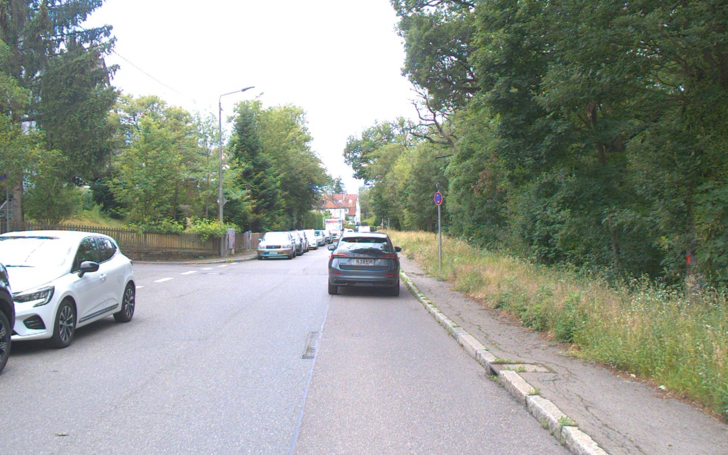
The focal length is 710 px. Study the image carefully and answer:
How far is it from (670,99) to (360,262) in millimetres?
7184

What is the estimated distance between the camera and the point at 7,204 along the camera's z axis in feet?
108

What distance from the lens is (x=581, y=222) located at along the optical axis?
2273cm

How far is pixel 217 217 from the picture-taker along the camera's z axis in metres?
41.5

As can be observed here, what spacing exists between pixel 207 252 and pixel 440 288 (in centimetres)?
1793

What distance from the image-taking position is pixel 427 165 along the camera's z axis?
62186 mm

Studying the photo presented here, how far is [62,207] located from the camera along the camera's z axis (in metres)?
27.9

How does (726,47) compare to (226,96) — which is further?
(226,96)

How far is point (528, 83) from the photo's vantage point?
63.9 ft

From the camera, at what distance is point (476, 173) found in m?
42.6

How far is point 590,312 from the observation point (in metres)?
9.26

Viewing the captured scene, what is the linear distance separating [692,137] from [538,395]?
835cm

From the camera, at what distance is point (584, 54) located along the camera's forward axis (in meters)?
13.2

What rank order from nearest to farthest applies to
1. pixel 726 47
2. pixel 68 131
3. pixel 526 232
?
pixel 726 47 < pixel 68 131 < pixel 526 232

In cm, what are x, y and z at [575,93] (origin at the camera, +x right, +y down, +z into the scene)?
(390, -235, 1313)

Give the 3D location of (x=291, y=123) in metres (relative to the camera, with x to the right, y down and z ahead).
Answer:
(-6.59, -9.09, 65.00)

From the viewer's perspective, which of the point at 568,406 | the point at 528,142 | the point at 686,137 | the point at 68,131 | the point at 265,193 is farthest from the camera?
the point at 265,193

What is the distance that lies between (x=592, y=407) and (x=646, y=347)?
2.01 meters

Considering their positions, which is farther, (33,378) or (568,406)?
(33,378)

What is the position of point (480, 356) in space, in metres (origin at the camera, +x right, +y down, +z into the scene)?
(1.45, 1.53, 8.83)

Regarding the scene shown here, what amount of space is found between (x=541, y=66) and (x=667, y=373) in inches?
566

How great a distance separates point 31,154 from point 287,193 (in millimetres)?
49376

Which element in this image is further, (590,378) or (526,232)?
(526,232)
